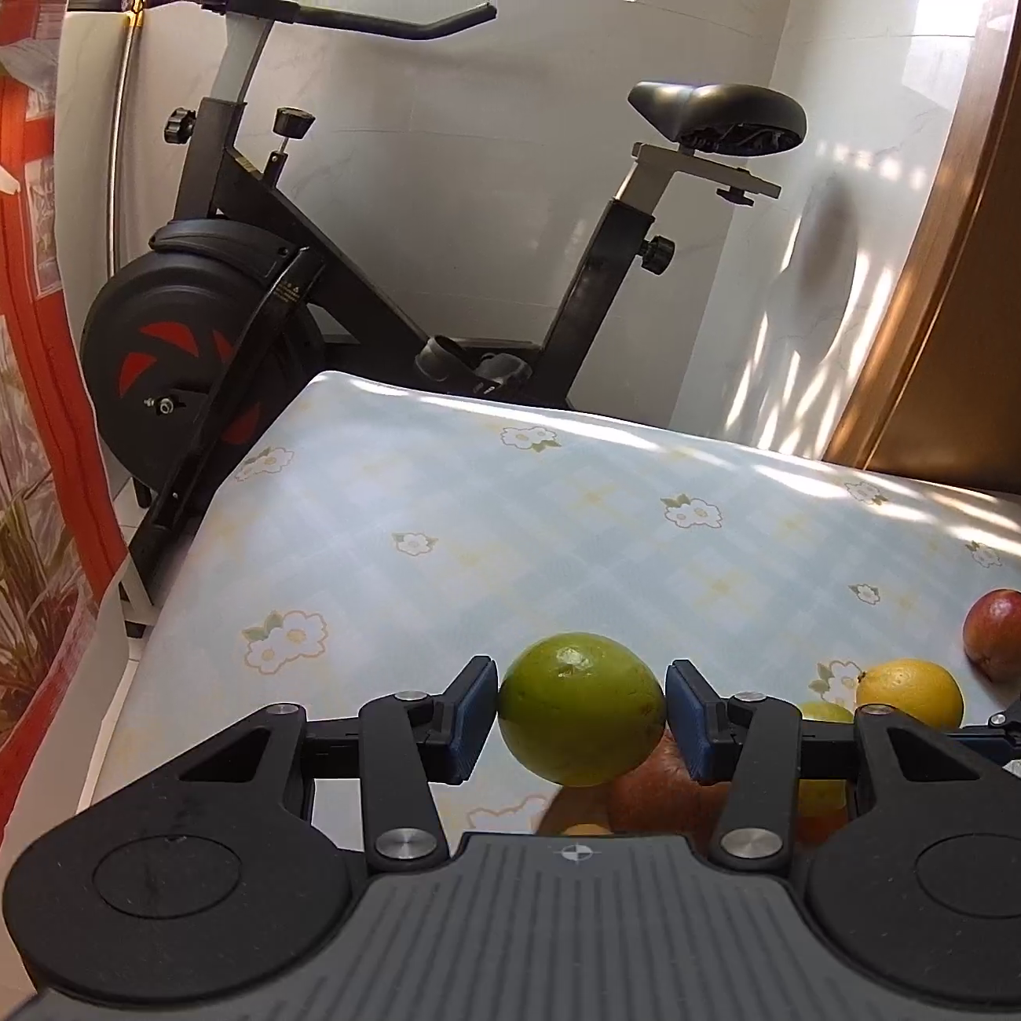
Suppose a lens blur is added that grows stronger with distance from the camera. Which of the green fruit at (582, 711) or the yellow fruit at (923, 689) would be less blurred?
=> the green fruit
If the yellow fruit at (923, 689) slid into the green fruit at (582, 711), which way would the green fruit at (582, 711) get knocked from the camera's view, left or right?
=> left
From the camera's view, the space between the yellow fruit at (923, 689) and the green fruit at (582, 711) lies on which side of the yellow fruit at (923, 689), right or left?
=> left
